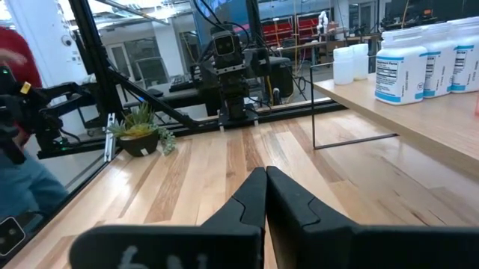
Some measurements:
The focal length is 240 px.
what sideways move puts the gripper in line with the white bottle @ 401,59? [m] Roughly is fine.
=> 0.17 right
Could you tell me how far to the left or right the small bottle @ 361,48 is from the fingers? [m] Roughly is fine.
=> 0.20 right
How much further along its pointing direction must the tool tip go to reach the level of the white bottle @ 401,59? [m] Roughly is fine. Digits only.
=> 0.19
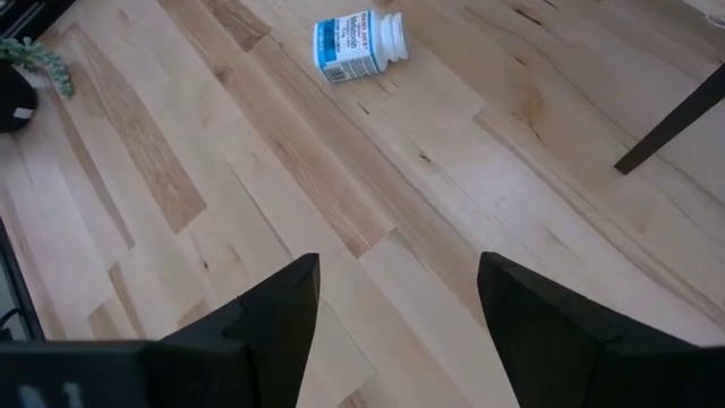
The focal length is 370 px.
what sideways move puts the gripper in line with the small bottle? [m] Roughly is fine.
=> 0.02 left
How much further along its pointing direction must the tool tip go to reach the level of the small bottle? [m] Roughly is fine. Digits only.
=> 0.26
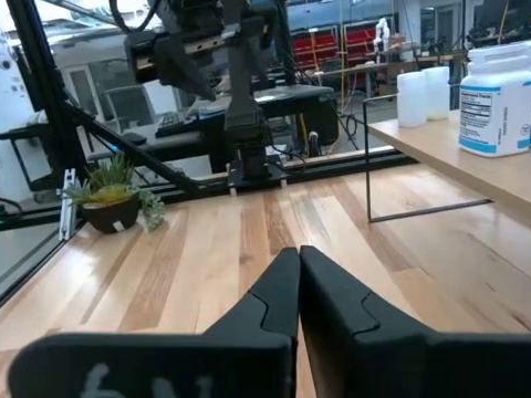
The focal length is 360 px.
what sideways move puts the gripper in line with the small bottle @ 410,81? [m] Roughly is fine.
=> 0.16 right
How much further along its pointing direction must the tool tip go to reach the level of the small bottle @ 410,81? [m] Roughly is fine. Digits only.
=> 0.36
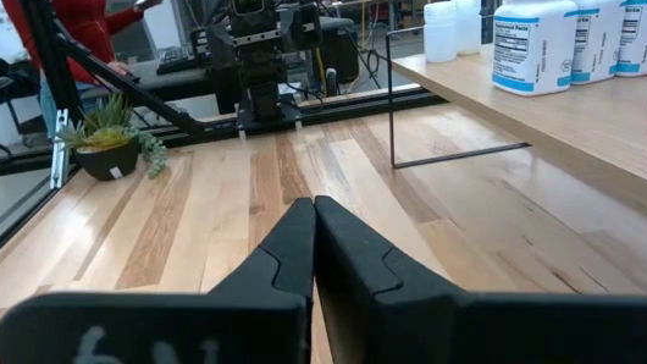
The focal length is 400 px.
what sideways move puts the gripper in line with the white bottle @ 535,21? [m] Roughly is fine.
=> 0.17 right
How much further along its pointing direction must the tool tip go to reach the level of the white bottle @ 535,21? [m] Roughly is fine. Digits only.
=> 0.19
